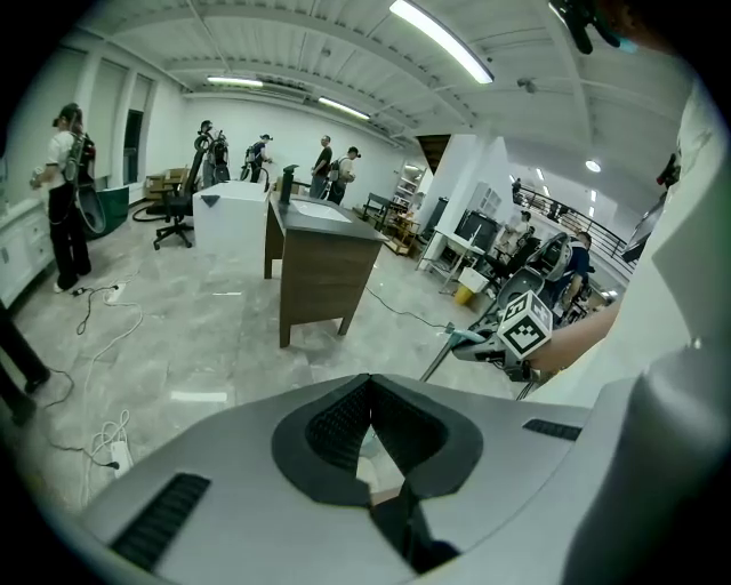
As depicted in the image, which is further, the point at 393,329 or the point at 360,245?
the point at 393,329

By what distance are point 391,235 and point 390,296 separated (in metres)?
2.20

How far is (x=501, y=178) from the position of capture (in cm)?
324.6

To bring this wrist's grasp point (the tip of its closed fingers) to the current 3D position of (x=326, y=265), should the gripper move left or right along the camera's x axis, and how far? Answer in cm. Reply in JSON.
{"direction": "left", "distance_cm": 18.5}

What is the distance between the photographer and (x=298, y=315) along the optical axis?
2.794 ft

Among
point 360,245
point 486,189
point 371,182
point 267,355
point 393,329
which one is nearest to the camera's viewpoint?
point 360,245

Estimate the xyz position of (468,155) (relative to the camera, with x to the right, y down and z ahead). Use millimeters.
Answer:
(1651, -2162, 2115)

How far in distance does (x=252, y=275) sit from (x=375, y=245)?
116.7 centimetres

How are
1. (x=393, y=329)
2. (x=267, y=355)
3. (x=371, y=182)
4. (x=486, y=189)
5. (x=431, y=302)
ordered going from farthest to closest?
1. (x=371, y=182)
2. (x=486, y=189)
3. (x=431, y=302)
4. (x=393, y=329)
5. (x=267, y=355)

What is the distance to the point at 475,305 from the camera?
2295mm

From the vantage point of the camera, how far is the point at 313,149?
3.59 meters

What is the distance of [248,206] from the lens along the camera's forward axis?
131.4 cm

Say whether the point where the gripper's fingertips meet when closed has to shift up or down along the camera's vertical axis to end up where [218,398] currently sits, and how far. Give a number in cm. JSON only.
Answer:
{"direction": "down", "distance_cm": 45.5}

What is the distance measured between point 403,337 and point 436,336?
39.0cm

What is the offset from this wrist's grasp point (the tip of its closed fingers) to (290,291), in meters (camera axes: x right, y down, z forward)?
(-0.345, -0.045, 0.625)

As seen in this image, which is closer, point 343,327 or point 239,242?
point 343,327

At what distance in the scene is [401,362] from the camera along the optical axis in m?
1.16

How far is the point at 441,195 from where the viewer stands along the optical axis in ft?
9.91

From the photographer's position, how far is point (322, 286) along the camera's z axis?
32.02 inches

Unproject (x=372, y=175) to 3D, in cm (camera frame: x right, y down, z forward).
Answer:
(20.4, -345.8, 463.5)

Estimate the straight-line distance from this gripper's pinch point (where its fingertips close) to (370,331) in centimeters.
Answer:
123.2

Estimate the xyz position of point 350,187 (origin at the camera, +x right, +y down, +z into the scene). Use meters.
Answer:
(-0.470, -2.999, 4.618)

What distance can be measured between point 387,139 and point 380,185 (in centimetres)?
138.6

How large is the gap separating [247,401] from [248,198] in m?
1.64

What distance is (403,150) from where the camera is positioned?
4467 mm

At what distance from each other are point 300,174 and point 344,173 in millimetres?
1846

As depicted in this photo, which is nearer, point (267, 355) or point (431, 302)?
point (267, 355)
